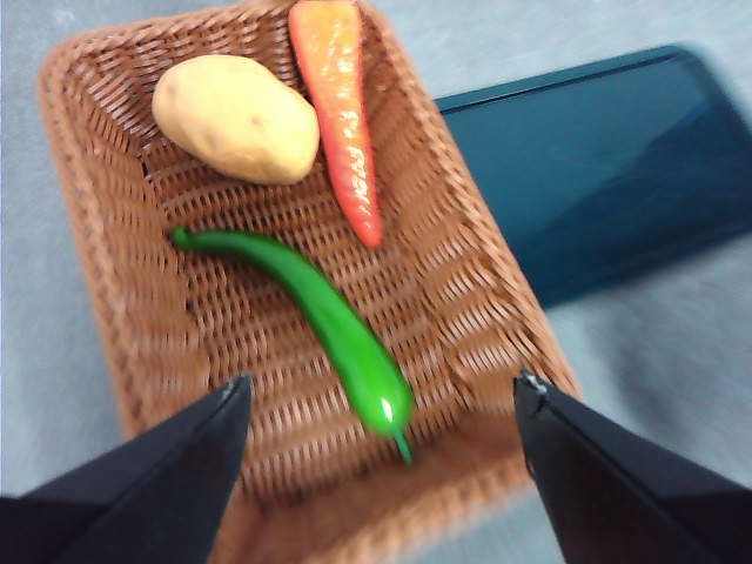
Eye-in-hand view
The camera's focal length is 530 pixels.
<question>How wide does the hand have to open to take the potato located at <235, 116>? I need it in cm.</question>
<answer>roughly 6.1 centimetres</answer>
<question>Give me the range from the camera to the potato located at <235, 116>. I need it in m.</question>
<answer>Around 0.286 metres.</answer>
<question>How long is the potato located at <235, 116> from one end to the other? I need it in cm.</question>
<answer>Estimated 9.3 centimetres.</answer>
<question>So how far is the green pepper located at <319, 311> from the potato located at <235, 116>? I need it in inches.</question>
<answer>About 4.5 inches, straight-line.</answer>
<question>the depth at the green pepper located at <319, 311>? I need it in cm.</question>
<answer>It's about 27.7 centimetres away.</answer>
